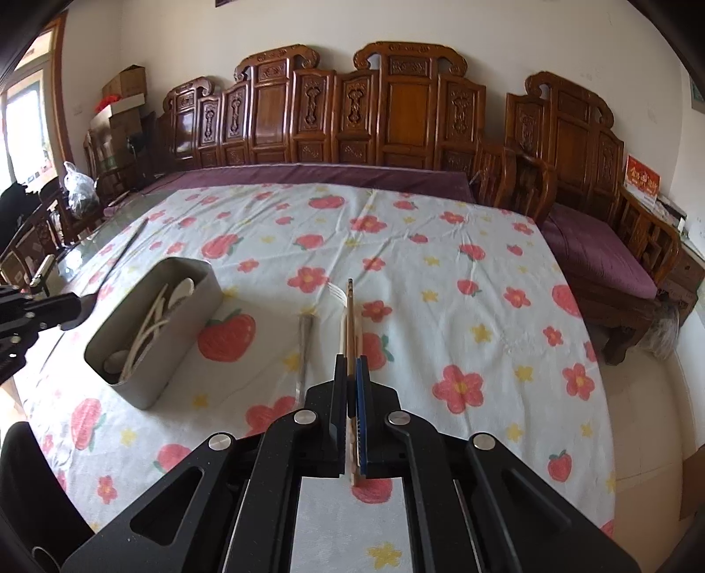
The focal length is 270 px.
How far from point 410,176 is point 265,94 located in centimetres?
90.9

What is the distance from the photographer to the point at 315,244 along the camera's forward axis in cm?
44.2

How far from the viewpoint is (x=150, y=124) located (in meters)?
1.297

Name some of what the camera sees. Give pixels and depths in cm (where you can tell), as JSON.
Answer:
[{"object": "floral tablecloth", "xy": [441, 273], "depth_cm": 38.2}, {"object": "wooden chopstick", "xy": [350, 318]}, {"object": "grey box", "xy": [190, 318], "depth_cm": 28.3}]

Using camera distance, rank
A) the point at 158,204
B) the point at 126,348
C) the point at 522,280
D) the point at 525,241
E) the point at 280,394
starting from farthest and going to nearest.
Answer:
the point at 158,204, the point at 525,241, the point at 522,280, the point at 126,348, the point at 280,394

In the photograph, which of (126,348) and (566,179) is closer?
(126,348)

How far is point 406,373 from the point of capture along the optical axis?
0.872 ft

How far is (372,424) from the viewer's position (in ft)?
0.259

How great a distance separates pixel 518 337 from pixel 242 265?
16.23 inches

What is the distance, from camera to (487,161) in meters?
0.763

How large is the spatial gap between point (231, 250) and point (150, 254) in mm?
215

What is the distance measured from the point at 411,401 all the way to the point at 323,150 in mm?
1253

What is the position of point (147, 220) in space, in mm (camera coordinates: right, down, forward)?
(-585, -222, 596)

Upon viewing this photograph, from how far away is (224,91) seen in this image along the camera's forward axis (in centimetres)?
111.6

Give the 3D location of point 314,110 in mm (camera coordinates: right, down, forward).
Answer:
(-178, -910, 1086)

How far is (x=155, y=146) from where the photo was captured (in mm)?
1390

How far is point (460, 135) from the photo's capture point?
970 mm

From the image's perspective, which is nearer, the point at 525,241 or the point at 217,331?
the point at 217,331
